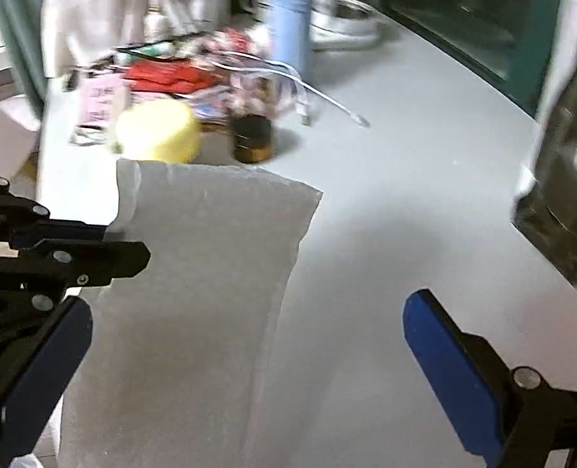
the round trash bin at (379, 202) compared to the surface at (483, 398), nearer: Not found.
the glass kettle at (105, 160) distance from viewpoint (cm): Can't see any glass kettle.
white table in view: Yes.
distant one of the surface at (4, 67), the surface at (43, 192): surface at (4, 67)
3D dist the surface at (422, 69) to the surface at (276, 168) (cm): 42.4
range to the sheet at (187, 345) (cm): 19.1
